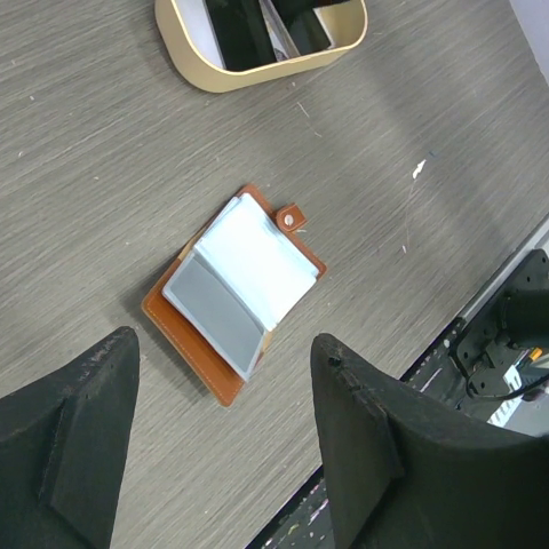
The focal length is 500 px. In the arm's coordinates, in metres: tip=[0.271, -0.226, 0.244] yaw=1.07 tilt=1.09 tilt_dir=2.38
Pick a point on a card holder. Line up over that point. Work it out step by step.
Card holder: pixel (222, 382)
Spot straight below the gripper: (85, 346)
Offset right in the image ≈ 0.094 m
Offset up in the image ≈ -0.025 m
Image right, in the arm's axes = (cos(yaw), sin(yaw)) = (cos(1.07), sin(1.07)) = (0.480, 0.877)
Image up, in the arm's axes = (-sin(yaw), cos(yaw)) = (-0.877, 0.480)
Move = offset right · image right + offset up · image up = 0.094 · (0.480, 0.877) + (-0.025) · (-0.877, 0.480) = (0.067, 0.070) m
Goal = tip + move = (0.271, -0.226) + (0.067, 0.070) = (0.338, -0.156) m
Length of the move = √(0.067² + 0.070²) = 0.097 m
Lined up before moving (within 0.02 m)? 0.097 ≥ 0.02, so no
